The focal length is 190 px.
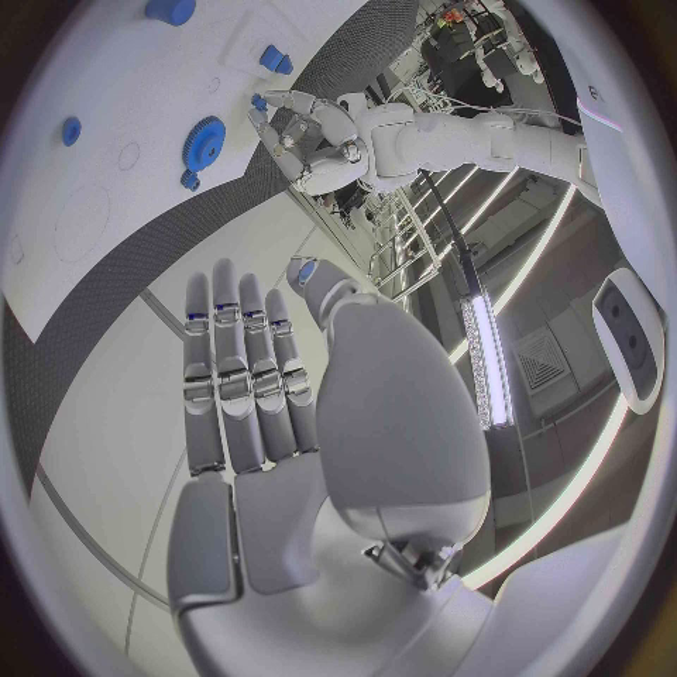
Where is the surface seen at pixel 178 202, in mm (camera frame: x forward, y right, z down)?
(191, -220, -155)

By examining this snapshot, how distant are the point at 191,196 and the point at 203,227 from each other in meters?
0.119

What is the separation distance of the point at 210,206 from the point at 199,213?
0.100 ft

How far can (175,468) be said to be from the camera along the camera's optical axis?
2.489 ft

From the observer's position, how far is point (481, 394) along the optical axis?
0.455m

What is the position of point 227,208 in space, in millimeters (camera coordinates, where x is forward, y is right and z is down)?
(357, -239, -238)

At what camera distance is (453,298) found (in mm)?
1943

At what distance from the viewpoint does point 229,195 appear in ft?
1.053

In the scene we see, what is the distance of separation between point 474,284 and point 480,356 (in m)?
0.202

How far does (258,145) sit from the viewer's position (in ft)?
0.885

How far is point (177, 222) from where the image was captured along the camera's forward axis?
0.722ft

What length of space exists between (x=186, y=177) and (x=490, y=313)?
76.4 centimetres

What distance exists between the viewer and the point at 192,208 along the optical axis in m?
0.237

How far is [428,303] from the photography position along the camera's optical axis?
7.207ft

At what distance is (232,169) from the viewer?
0.259 meters

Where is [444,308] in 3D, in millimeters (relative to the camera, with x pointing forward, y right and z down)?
(1992, 1318, -281)
